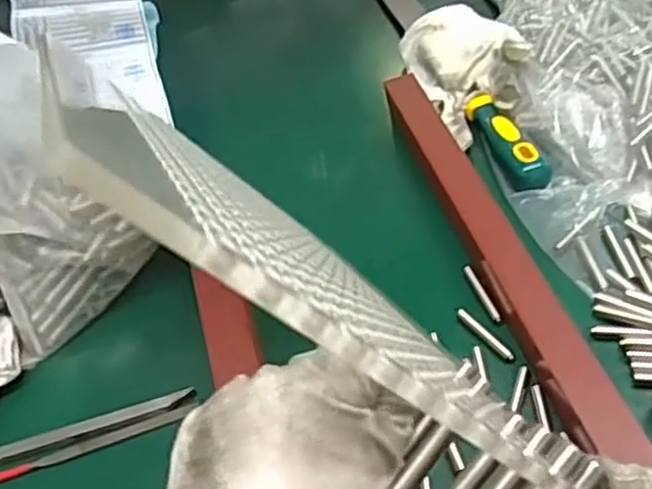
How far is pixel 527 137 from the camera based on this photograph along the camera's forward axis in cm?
53.6

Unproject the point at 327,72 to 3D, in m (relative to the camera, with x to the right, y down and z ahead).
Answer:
(0.007, -0.166, 0.711)

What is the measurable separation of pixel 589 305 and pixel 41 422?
360 millimetres

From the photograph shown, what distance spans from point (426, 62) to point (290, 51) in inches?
7.42

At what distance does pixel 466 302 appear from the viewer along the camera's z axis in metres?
0.46

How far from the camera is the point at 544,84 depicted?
1.767 ft

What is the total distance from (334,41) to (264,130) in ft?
0.59

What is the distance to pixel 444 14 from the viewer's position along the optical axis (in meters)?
0.62

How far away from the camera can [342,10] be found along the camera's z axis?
0.80 meters

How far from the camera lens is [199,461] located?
0.26m

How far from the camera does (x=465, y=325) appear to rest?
450mm

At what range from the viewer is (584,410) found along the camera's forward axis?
35.6cm

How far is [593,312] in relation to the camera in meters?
0.43

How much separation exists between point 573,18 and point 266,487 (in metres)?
0.49

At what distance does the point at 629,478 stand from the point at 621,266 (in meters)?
0.27

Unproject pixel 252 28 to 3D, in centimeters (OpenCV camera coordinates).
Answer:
(-7.1, -23.2, 81.1)

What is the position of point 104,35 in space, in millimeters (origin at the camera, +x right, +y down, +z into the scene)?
(-171, -169, 632)
